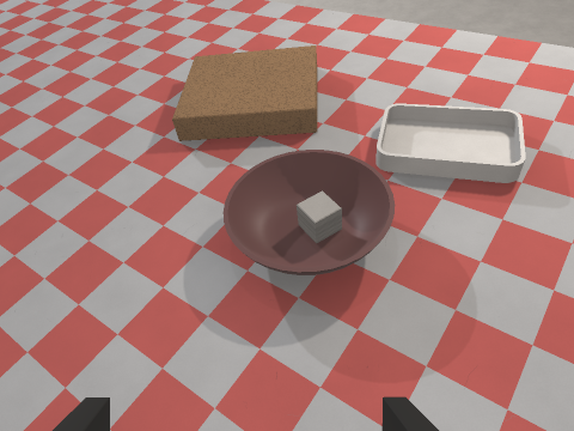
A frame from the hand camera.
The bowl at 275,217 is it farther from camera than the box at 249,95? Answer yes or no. no
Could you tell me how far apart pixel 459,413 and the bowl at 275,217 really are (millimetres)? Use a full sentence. The estimated distance from the bowl at 275,217 to pixel 459,413 is 160mm.
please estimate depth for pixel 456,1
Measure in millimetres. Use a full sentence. In this image, the depth of pixel 456,1 is roughly 1910mm.
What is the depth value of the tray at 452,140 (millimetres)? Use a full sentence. Seen from the camera, the tray at 452,140 lies at a depth of 358mm.
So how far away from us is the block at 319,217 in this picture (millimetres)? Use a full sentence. The distance between the camera and the block at 319,217 comes out to 286mm.
